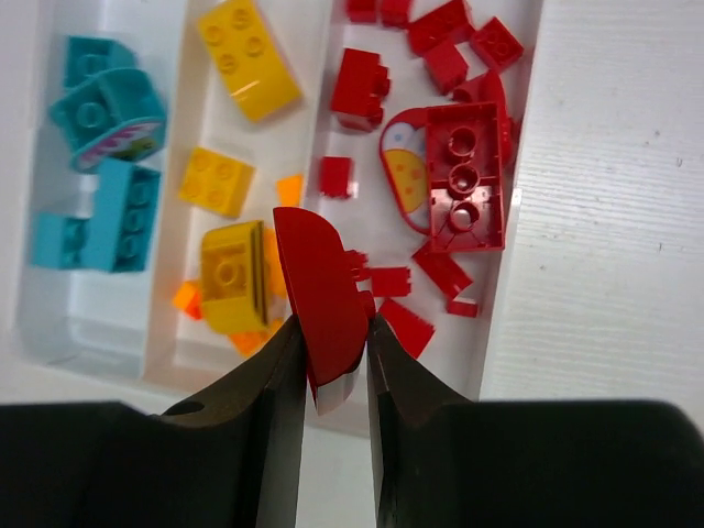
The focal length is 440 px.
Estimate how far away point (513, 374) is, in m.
0.244
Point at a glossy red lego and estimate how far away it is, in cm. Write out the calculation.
Pixel: (363, 85)
Edge pixels: (353, 127), (370, 51)
Size in the image = sqrt((370 - 353)^2 + (127 - 51)^2) = 78 px
True size ≈ 3.8 cm
Distance = focal length * true size / size in the image = 440 * 3.8 / 78 = 21.4 cm
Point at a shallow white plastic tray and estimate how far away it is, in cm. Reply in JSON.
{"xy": [94, 323], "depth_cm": 28.1}
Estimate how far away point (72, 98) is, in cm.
23.1
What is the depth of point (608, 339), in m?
0.234
